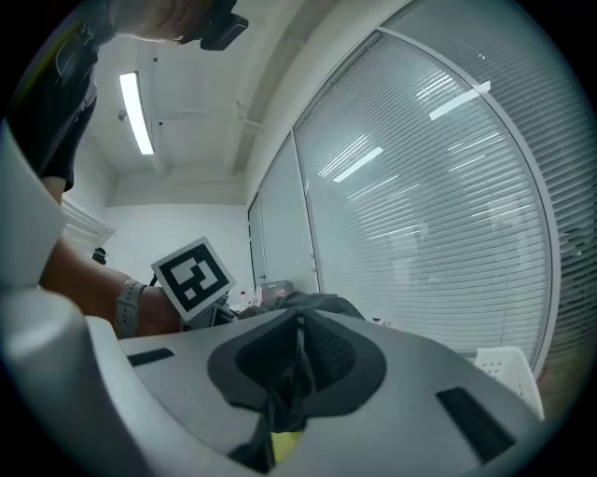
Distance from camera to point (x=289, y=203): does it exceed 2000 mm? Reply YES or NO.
NO.
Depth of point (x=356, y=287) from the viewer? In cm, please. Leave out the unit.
68.4
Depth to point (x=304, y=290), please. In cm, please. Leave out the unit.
106.9
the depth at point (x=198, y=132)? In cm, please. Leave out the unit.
173.9
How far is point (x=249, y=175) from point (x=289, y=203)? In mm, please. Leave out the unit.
1848
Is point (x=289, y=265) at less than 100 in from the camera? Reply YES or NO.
YES.
